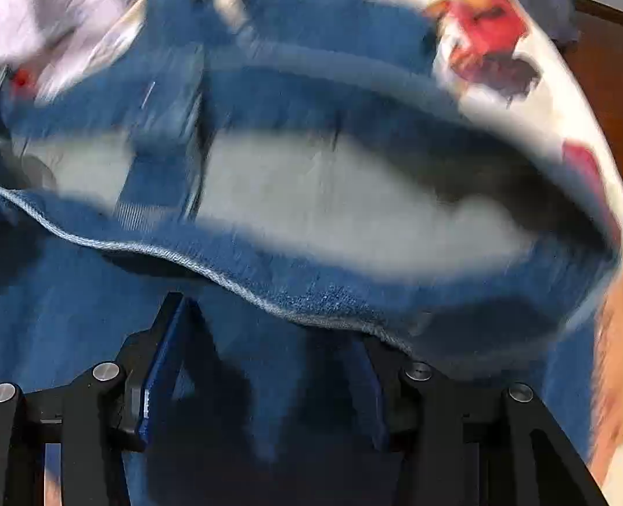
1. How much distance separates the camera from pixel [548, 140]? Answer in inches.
9.2 in
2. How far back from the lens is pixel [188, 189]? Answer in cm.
16.2 cm
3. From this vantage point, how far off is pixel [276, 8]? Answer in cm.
16.0 cm
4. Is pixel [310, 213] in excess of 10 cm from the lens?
yes
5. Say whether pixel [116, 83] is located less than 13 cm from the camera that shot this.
no
